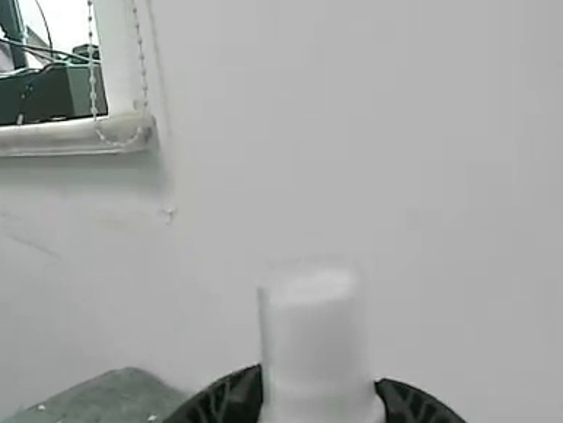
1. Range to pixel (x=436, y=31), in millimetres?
372 mm.
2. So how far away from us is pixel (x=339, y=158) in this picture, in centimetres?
I'd estimate 43.0 cm.
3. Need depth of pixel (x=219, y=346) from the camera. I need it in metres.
0.568 m.
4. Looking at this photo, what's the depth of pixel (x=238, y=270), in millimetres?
526 mm, roughly.
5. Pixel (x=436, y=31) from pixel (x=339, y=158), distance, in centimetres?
10.2 cm
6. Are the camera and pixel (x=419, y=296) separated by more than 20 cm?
yep
